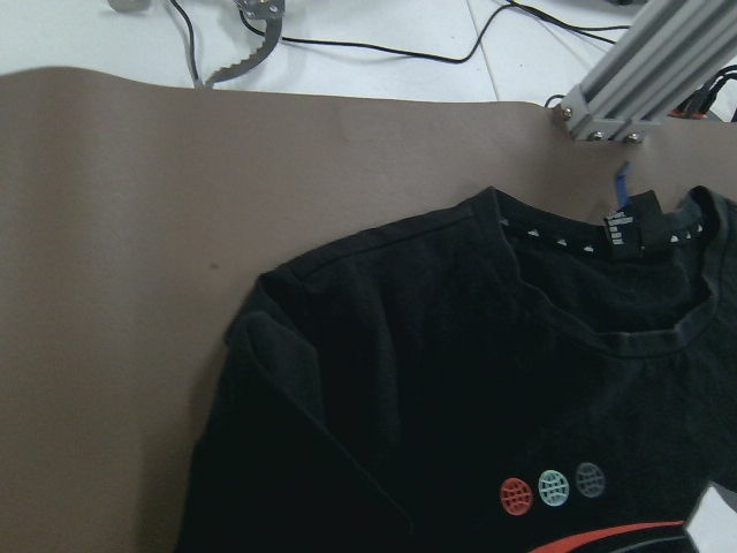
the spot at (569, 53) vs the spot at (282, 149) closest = spot at (282, 149)
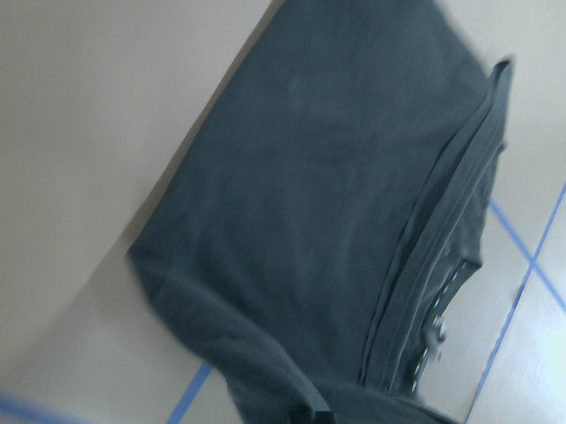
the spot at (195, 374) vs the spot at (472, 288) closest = spot at (195, 374)
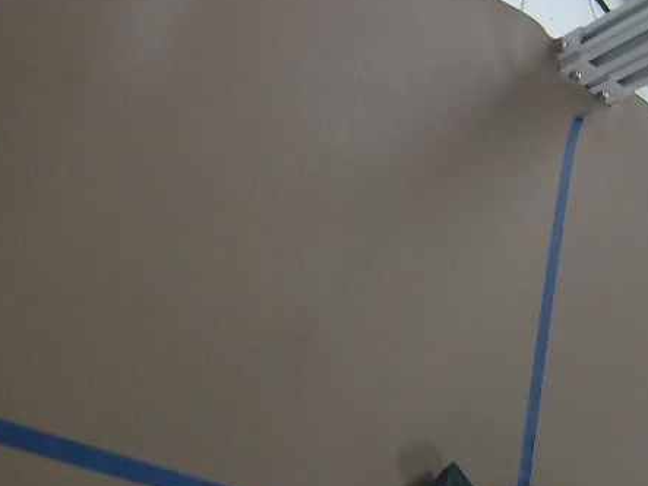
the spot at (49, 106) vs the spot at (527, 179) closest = spot at (49, 106)
